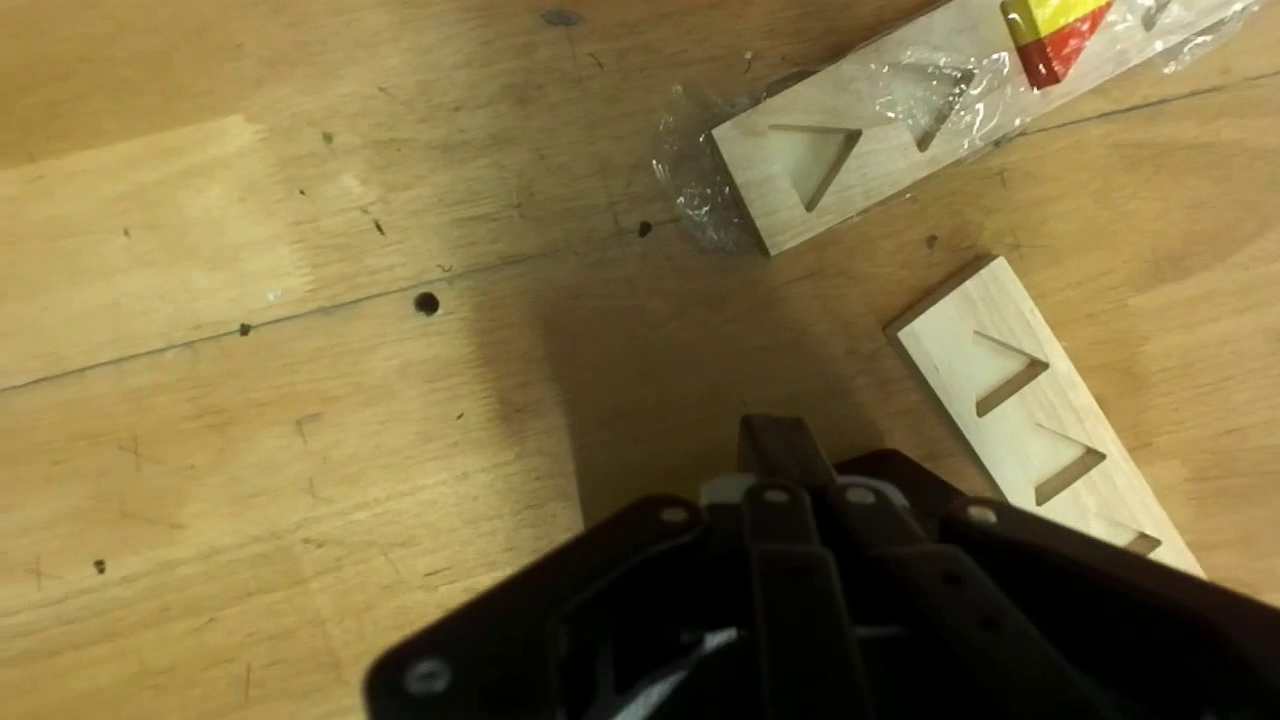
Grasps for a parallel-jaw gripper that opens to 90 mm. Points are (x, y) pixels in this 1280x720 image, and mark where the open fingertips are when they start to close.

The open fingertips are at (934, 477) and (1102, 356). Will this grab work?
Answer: Yes

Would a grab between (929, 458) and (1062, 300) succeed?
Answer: Yes

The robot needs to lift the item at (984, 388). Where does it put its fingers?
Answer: [[964, 496], [1107, 391]]

